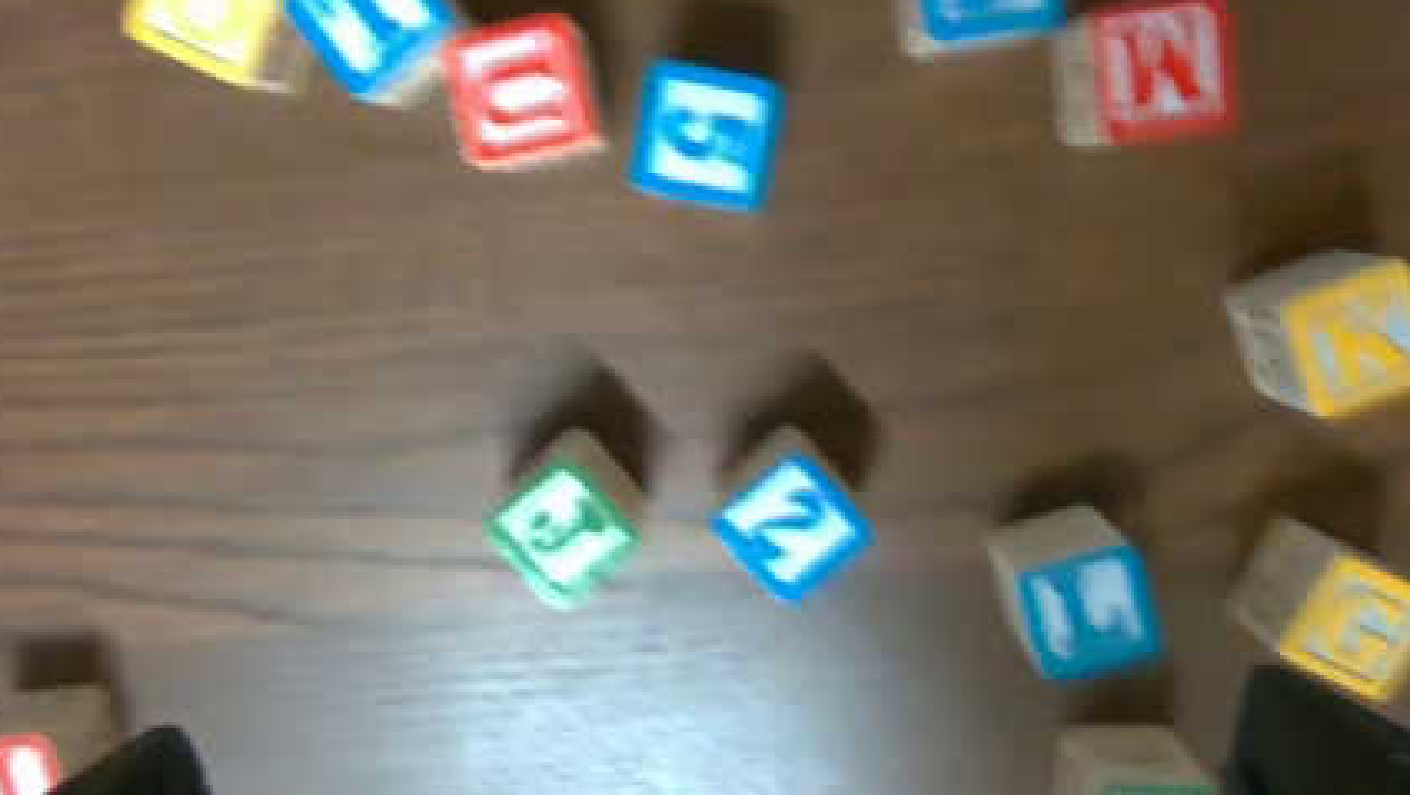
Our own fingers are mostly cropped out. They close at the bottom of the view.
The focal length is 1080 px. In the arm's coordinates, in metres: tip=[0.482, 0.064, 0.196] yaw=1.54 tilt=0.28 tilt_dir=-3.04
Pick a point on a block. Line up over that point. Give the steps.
Block: pixel (1335, 330)
Spot straight below the gripper: (717, 413)
Offset right in the picture: about 0.146 m
Offset up in the picture: about 0.027 m
Picture right, in the arm's axes = (cos(yaw), sin(yaw)) = (cos(1.54), sin(1.54)) = (0.031, 1.000)
Picture up, in the arm's axes = (-sin(yaw), cos(yaw)) = (-1.000, 0.031)
Move = offset right * picture right + offset up * picture up = 0.146 * (0.031, 1.000) + 0.027 * (-1.000, 0.031) = (-0.022, 0.147) m
New position = tip + move = (0.482, 0.064) + (-0.022, 0.147) = (0.460, 0.211) m
Distance to move = sqrt((-0.022)^2 + 0.147^2) = 0.149 m
Lined up already (within 0.02 m)? 0.149 >= 0.02, so no
